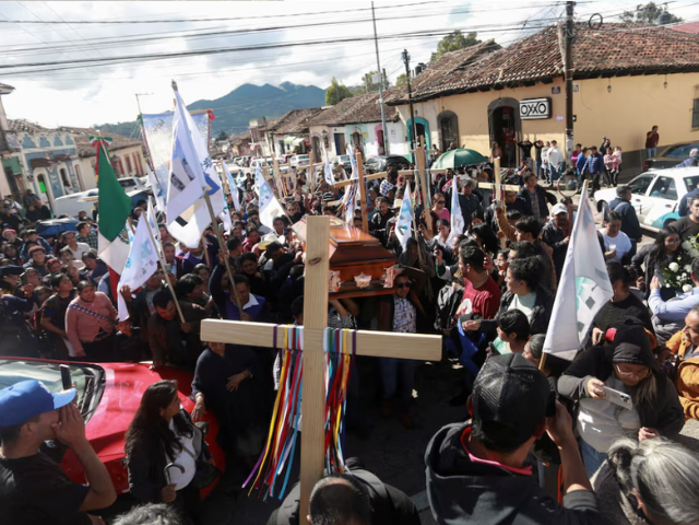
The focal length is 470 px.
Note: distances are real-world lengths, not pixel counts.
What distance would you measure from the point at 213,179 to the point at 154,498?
3.12 meters

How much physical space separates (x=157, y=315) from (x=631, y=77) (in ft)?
64.5

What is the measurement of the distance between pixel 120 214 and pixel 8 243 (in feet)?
19.6

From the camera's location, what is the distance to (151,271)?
459cm

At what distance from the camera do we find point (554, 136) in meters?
17.7

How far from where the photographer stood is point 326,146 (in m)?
39.9

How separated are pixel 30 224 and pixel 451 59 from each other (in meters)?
24.1

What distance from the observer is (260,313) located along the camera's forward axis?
460cm

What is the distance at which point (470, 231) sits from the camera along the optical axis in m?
5.79

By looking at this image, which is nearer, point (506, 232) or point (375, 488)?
point (375, 488)

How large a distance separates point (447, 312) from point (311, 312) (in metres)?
3.01

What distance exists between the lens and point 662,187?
30.3 ft

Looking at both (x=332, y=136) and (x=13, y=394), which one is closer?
(x=13, y=394)

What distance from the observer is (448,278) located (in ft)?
17.7

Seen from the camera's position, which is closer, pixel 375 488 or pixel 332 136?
pixel 375 488

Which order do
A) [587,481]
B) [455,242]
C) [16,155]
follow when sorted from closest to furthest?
1. [587,481]
2. [455,242]
3. [16,155]

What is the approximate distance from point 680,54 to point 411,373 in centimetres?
2177

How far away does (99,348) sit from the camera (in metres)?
4.88

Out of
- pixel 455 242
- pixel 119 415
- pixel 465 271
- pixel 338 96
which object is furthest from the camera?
pixel 338 96

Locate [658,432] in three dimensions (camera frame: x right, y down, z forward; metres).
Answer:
(1.47, 0.81, 2.25)

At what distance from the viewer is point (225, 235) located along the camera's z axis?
317 inches

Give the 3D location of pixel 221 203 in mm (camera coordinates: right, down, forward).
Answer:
(-1365, -621, 5031)

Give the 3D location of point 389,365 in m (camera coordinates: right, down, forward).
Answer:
(0.36, 0.92, 4.23)
